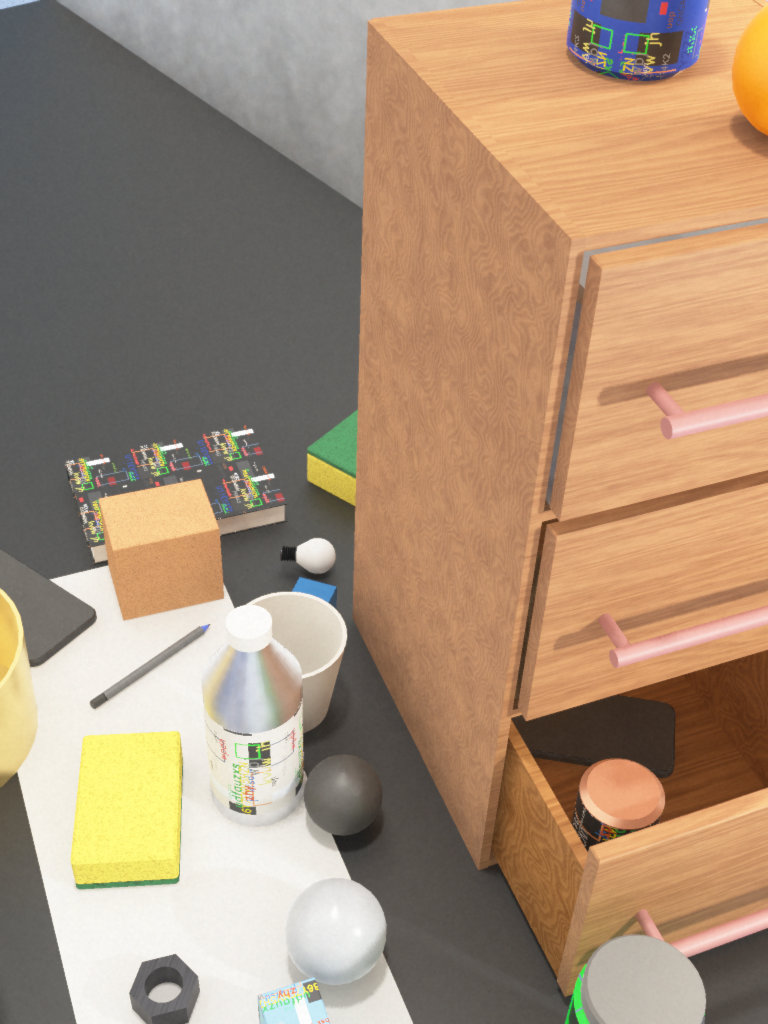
Determine the physical width of the ball at (x=335, y=931).
2.5 inches.
I need the width of the bottle.
2.6 inches.
What is the distance between the camera and the book?
48.1 inches.
Tell me how far it is between the book at (x=202, y=456) and the bottle at (x=253, y=722).
16.2 inches.
In terms of depth, which comes first from the camera: the pen or the ball at (x=335, y=931)?
The ball.
